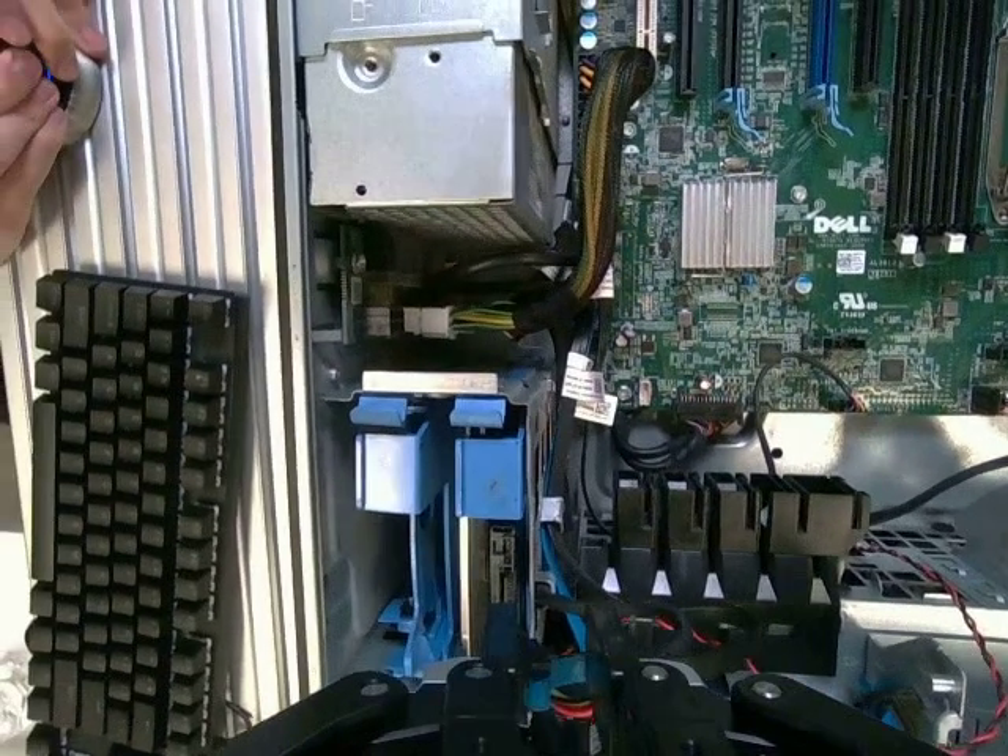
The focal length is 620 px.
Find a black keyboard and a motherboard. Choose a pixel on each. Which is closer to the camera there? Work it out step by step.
Black keyboard: at (134, 476), depth: about 35.6 cm
Motherboard: at (813, 142), depth: about 29.3 cm
Compare the depths: 29.3 < 35.6
Closer to the camera: motherboard
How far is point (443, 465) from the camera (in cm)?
22.6
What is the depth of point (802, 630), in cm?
24.3
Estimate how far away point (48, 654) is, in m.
0.383
